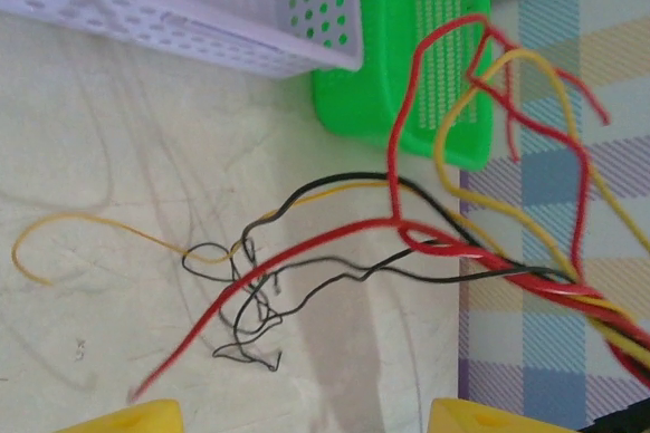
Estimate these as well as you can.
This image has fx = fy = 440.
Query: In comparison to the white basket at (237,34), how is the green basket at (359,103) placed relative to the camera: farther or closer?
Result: farther
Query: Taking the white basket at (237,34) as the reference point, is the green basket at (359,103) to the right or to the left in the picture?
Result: right
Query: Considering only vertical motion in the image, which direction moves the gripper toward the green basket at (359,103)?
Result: up
